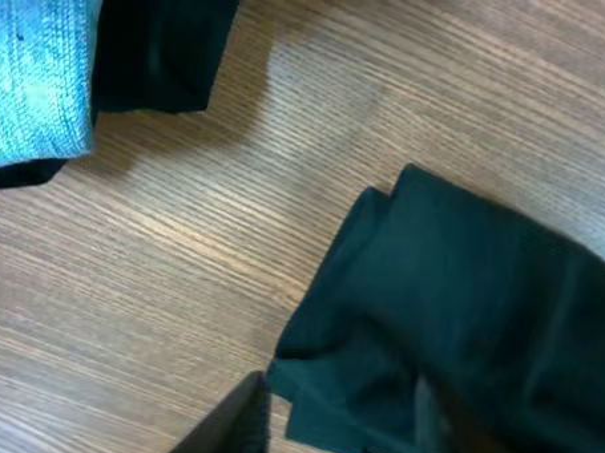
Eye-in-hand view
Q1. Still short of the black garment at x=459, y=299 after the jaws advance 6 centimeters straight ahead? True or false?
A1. True

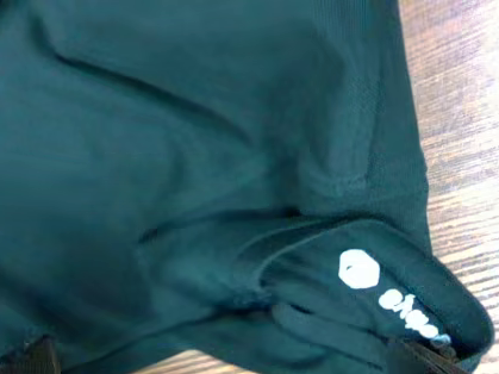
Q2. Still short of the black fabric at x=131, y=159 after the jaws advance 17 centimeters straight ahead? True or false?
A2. False

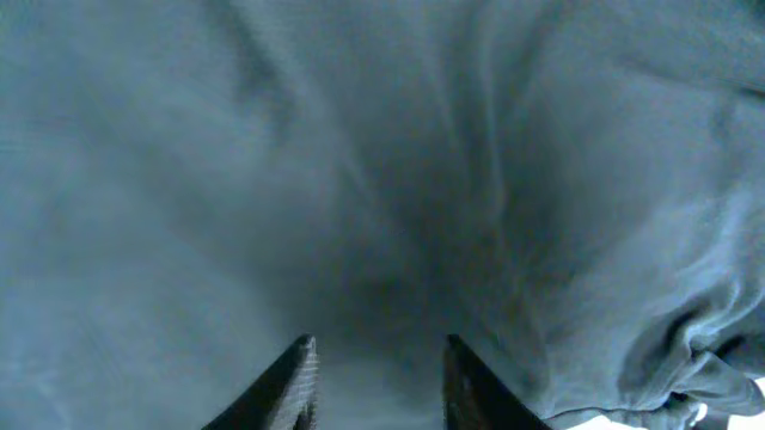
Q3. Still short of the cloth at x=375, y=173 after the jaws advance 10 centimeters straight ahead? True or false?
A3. False

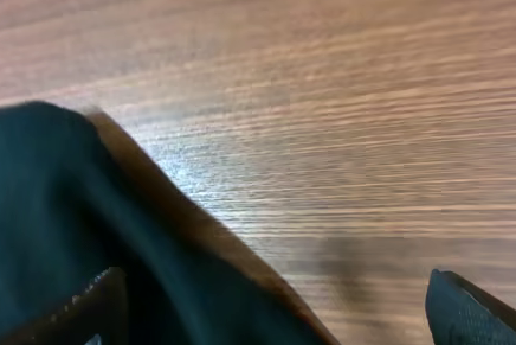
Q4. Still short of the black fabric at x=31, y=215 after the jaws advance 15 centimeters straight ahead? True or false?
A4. False

